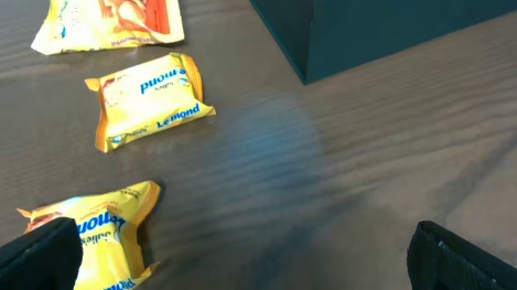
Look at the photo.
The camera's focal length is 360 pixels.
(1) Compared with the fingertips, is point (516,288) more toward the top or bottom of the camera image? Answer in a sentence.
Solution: Point (516,288) is nearer the bottom of the camera image than the fingertips.
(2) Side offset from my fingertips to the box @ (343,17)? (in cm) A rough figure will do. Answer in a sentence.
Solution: Centering the tool tip on the box @ (343,17) calls for a sideways translation of 6 cm to the right.
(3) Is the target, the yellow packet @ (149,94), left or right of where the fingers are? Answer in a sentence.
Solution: From the hand's current position, the yellow packet @ (149,94) is to the left.
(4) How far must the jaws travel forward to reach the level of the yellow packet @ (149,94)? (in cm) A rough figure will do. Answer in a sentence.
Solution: Depth-wise, along the approach, the yellow packet @ (149,94) lies in front of the fingers by 15 cm.
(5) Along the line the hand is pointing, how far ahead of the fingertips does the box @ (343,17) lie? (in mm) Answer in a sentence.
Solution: The approach depth from the fingertips to the box @ (343,17) is about 152 mm.
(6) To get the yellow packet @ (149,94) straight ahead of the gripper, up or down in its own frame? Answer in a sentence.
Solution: To aim directly at the yellow packet @ (149,94), the end effector must shift, in its own frame, down.
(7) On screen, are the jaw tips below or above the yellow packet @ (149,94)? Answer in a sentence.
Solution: The jaw tips appear below the yellow packet @ (149,94) in the image.
